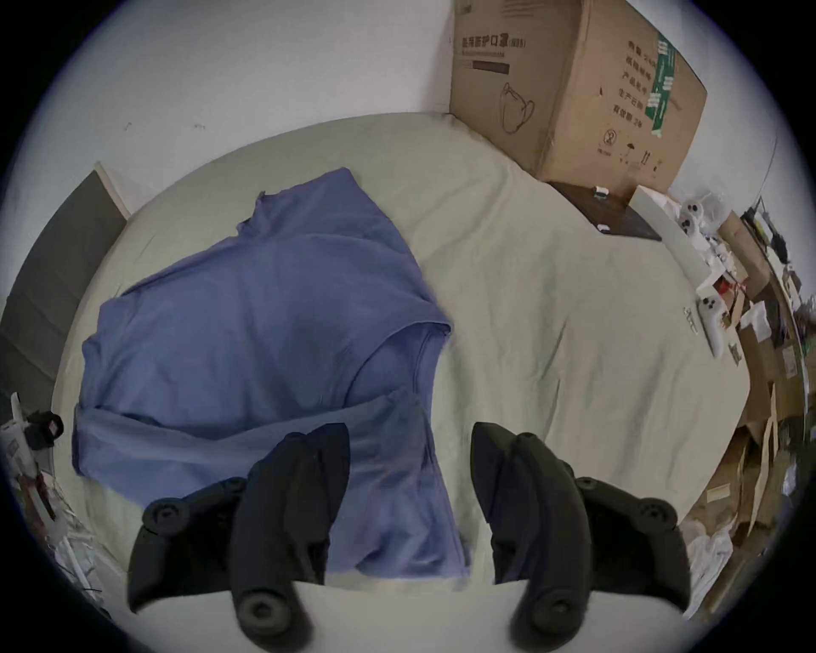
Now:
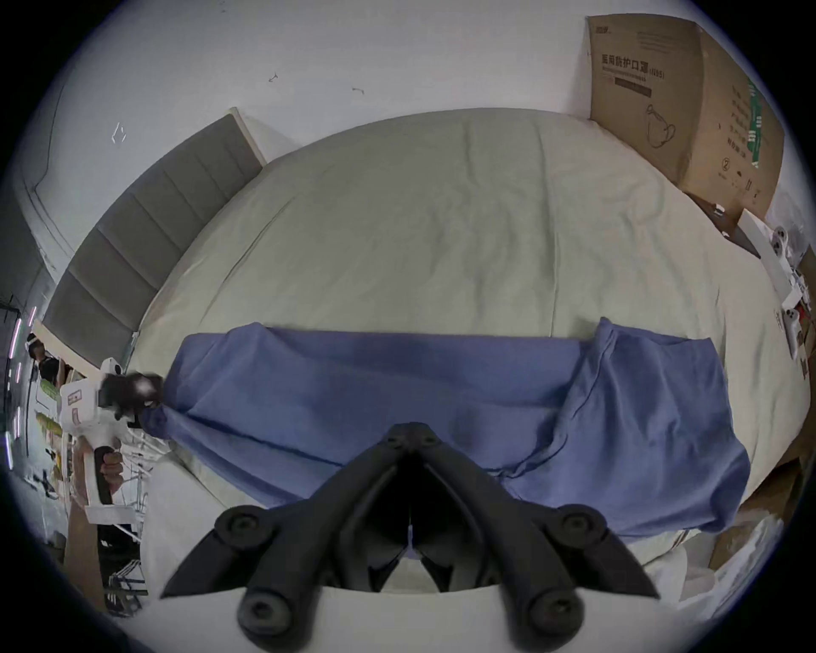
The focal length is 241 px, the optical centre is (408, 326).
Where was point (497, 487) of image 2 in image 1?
on the gripper
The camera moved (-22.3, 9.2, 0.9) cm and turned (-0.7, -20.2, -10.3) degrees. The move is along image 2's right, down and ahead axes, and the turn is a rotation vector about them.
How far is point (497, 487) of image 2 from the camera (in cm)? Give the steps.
Match in image 1: it moves with the camera, so can't triangulate
Estimated depth ≈ 5.8 cm
